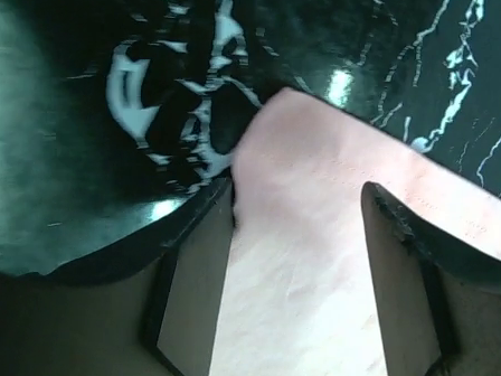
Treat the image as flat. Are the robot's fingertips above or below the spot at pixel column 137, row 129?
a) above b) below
b)
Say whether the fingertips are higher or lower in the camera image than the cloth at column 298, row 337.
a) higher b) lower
a)
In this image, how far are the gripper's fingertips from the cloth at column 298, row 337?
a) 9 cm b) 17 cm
a)
